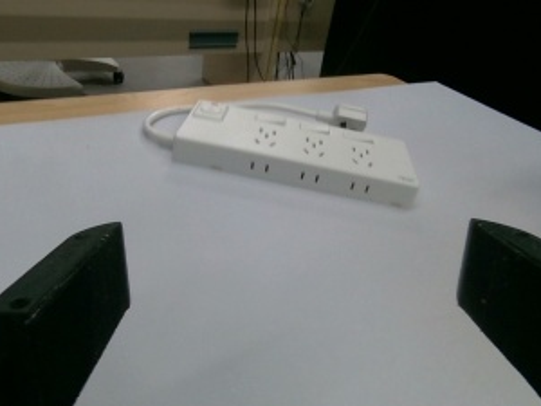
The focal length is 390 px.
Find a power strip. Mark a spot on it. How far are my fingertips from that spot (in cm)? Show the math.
Where the fingertips would meet: pixel (284, 242), depth ≈ 11.4 cm
Power strip: pixel (255, 143), depth ≈ 34.4 cm
Ahead = object depth − fingertip depth = 34.4 − 11.4 = 23.0 cm
Right of the fingertips ≈ -0.6 cm
Down from the fingertips ≈ -7.2 cm
Straight-line distance = √(ahead² + right² + down²) = √(23.0² + (-0.6)² + (-7.2)²) = 24.1 cm
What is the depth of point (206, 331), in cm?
21.8
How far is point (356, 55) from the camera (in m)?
1.437
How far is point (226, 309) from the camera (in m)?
0.231
